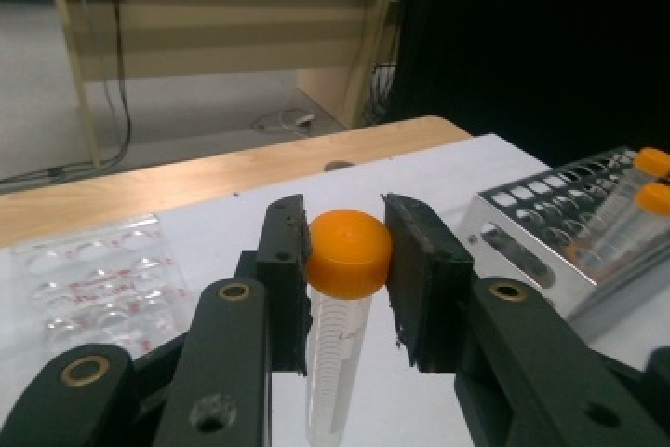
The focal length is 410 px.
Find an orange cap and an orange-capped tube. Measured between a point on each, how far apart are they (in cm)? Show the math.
Orange cap: pixel (657, 198), depth ≈ 24.0 cm
Orange-capped tube: pixel (348, 261), depth ≈ 8.2 cm
Offset in the image plane ≈ 20.4 cm
Depth offset = 24.0 - 8.2 = 15.8 cm
Total distance = √(offset in the image plane² + depth offset²) = √(20.4² + 15.8²) = 25.8 cm
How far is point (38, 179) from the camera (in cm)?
143.3
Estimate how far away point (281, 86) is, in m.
2.355
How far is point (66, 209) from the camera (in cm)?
37.7
